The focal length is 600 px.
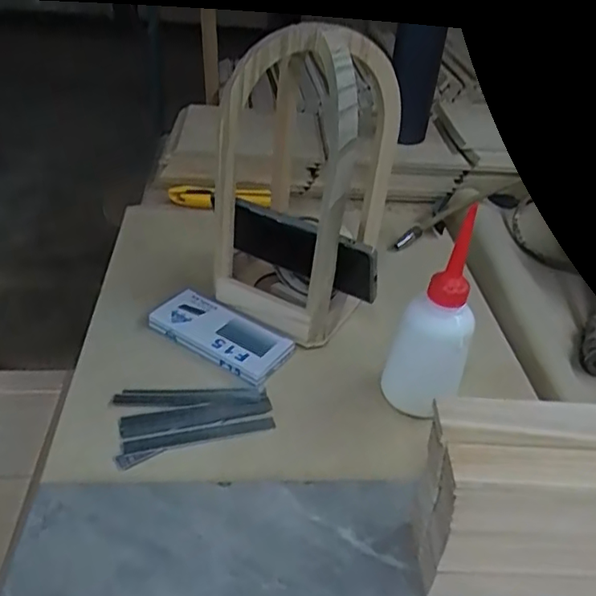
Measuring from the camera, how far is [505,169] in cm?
79.7

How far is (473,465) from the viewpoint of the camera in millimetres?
307

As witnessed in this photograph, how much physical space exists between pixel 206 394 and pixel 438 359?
0.187 metres

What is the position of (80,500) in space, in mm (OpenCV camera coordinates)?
(-145, 135, 401)

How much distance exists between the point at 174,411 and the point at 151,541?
0.370 ft

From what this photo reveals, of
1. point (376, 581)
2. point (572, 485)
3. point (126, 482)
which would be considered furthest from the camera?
point (126, 482)

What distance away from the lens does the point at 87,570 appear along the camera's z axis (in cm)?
36.0

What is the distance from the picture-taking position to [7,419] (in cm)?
66.8

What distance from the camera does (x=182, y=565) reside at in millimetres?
368

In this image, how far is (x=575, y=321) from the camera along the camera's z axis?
620 millimetres

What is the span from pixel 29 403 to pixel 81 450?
0.967 ft

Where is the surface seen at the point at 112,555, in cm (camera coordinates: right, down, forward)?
(-11.4, 15.7, 36.9)

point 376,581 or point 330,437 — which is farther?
point 330,437

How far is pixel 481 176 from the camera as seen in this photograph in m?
0.797

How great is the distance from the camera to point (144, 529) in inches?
15.21

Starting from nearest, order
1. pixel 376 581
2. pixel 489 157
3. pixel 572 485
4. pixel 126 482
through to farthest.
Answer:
pixel 572 485 < pixel 376 581 < pixel 126 482 < pixel 489 157

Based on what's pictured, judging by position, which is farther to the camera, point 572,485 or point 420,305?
point 420,305

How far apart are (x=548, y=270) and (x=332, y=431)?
36.6 centimetres

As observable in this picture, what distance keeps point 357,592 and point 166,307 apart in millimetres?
306

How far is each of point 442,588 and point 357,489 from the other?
9.0 centimetres

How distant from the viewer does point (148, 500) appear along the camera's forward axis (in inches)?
16.03

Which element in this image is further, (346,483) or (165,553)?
(346,483)

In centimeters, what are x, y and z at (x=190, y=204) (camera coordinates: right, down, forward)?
(-13.5, -11.8, 76.1)
